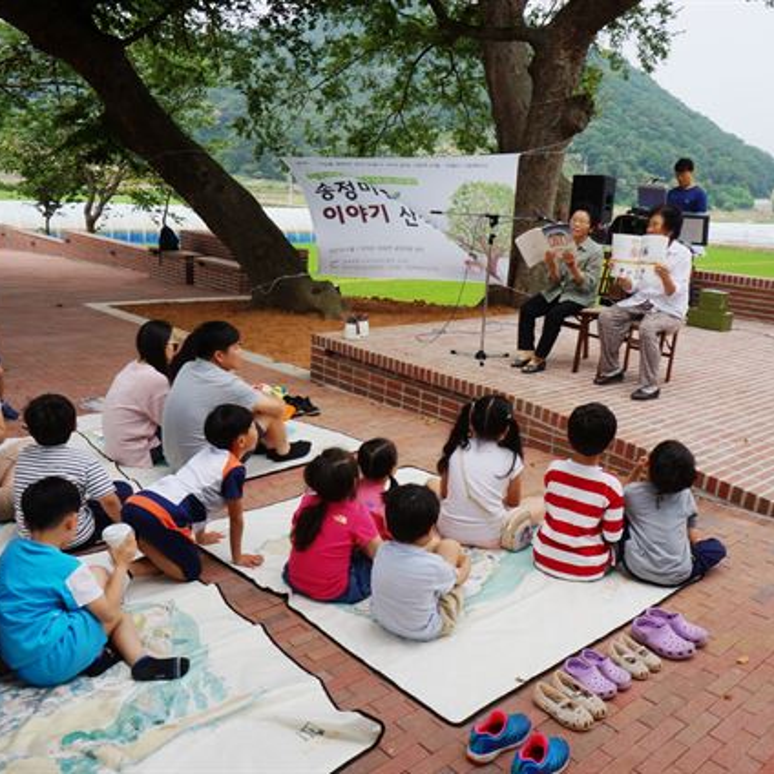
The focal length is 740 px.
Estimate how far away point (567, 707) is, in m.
2.635
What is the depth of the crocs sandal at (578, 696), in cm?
269.3
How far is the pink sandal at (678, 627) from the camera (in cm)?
310.5
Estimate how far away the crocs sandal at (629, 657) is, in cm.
292.6
